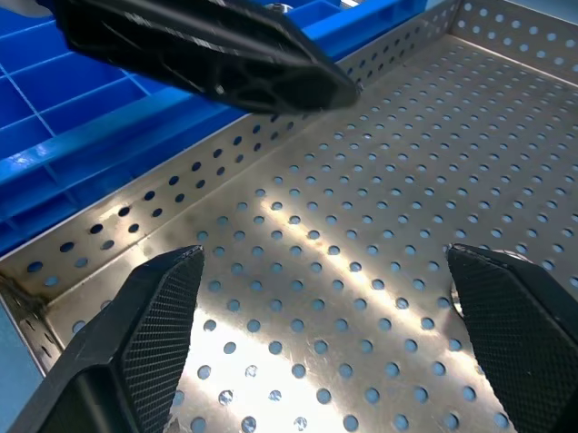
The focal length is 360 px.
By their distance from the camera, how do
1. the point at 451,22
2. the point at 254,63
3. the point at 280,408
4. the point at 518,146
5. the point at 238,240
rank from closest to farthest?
1. the point at 254,63
2. the point at 280,408
3. the point at 238,240
4. the point at 518,146
5. the point at 451,22

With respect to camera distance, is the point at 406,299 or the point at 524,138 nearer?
the point at 406,299

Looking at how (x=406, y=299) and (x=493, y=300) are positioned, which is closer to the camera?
(x=493, y=300)

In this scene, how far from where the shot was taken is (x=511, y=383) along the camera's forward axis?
74 mm

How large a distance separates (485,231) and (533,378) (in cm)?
18.9

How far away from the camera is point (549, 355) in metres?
0.063

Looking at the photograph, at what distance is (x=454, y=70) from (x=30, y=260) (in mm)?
368

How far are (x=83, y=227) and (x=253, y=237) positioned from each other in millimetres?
94

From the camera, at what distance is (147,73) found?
0.319ft

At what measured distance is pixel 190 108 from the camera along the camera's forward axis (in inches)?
8.43

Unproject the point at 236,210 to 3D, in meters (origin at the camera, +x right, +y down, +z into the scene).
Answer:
(-0.034, -0.004, 0.237)

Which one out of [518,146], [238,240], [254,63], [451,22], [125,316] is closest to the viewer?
[125,316]

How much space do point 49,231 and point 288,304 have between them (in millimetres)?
126

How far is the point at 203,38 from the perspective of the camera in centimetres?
8.8

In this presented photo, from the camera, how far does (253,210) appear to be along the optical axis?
23.7cm

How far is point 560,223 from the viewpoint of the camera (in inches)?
9.48

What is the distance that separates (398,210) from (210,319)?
0.140 meters

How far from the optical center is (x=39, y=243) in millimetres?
168

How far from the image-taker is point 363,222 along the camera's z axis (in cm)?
23.6

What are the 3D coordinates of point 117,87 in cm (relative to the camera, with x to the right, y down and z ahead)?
(-11.9, -9.0, 24.6)

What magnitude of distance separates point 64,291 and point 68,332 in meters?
0.025

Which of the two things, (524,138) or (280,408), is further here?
(524,138)

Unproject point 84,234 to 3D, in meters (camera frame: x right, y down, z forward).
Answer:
(-0.107, 0.009, 0.185)
